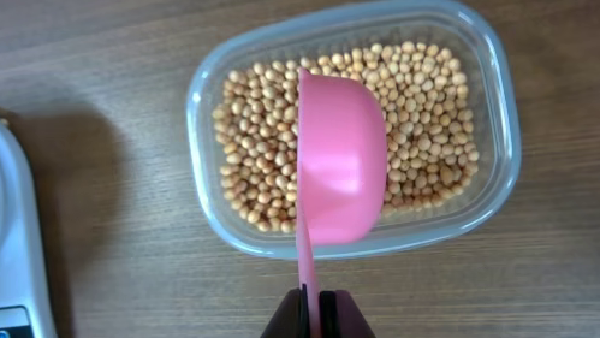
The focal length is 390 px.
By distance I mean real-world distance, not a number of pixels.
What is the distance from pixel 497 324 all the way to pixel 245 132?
0.641 ft

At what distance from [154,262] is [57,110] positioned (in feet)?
0.46

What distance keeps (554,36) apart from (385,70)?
11.4 centimetres

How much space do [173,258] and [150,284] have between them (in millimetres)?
27

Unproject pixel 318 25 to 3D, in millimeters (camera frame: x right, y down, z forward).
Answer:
(9, -71, 193)

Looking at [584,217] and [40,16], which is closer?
[584,217]

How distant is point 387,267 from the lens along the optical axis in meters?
0.25

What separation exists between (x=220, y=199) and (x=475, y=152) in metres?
0.14

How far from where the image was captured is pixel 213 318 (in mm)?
279

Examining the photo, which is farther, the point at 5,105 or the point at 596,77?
the point at 5,105

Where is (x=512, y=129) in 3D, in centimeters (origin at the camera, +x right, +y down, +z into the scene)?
(9.7, -1.8, 17.2)

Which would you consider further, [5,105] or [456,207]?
[5,105]

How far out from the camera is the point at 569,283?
23.1 cm

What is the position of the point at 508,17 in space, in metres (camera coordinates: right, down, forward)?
(0.132, -0.096, 0.238)

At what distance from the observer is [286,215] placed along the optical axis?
0.22 metres

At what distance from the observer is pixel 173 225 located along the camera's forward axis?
28.6 cm

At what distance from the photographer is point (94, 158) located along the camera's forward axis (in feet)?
0.98

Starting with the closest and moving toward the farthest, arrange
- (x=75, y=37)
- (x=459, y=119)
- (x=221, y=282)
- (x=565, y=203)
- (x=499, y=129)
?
(x=499, y=129)
(x=459, y=119)
(x=565, y=203)
(x=221, y=282)
(x=75, y=37)

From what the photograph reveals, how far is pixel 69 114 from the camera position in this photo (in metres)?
0.30

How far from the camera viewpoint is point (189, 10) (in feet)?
0.93

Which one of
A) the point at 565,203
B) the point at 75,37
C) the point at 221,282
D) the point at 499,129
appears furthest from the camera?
the point at 75,37

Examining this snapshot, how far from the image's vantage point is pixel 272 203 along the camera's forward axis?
0.22m

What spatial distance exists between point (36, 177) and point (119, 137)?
77 millimetres
